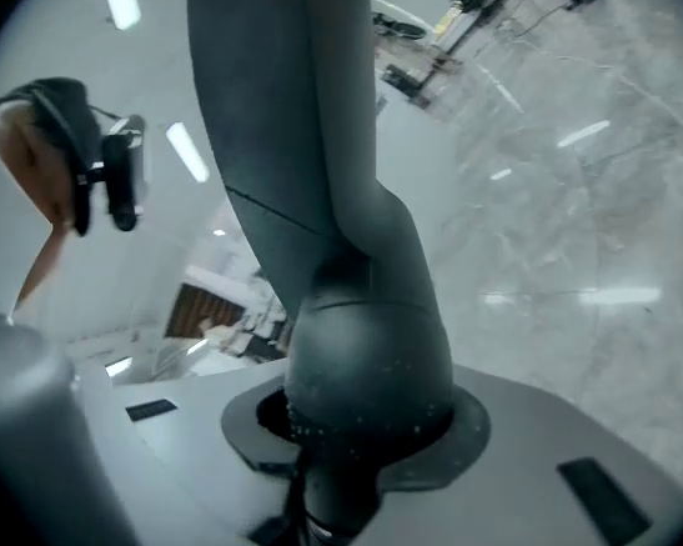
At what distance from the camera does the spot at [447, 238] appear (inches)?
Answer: approx. 33.9 inches
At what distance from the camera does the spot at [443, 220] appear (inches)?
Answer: approx. 36.7 inches
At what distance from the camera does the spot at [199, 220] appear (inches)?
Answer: approx. 130.9 inches
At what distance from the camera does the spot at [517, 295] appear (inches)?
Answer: approx. 17.3 inches
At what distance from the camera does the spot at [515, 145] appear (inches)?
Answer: approx. 21.6 inches
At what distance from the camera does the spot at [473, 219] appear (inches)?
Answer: approx. 28.4 inches
